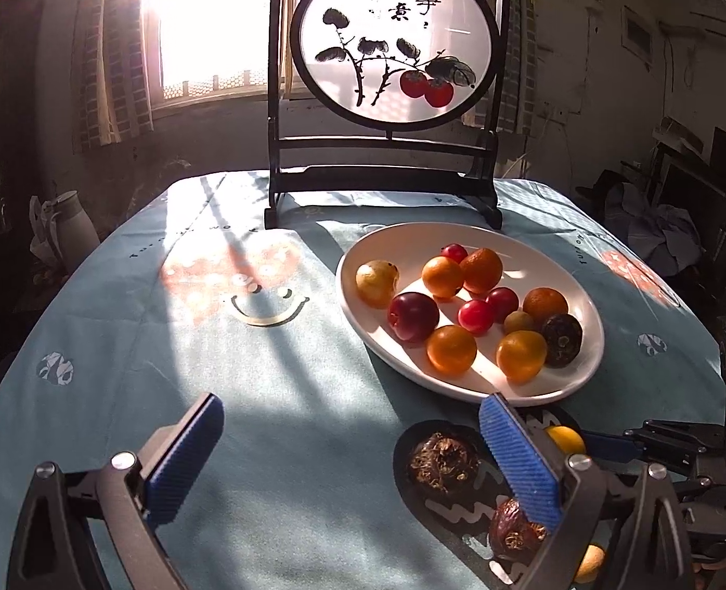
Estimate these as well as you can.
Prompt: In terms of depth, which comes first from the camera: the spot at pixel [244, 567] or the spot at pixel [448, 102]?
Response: spot at pixel [244, 567]

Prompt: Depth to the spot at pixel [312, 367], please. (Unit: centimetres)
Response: 23.3

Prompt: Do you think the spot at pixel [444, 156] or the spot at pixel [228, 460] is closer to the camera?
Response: spot at pixel [228, 460]

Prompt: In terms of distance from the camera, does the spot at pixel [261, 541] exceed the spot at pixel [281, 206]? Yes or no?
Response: No

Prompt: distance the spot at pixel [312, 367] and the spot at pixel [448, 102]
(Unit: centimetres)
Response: 41.6

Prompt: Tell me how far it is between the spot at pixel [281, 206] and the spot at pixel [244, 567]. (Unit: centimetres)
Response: 46.5

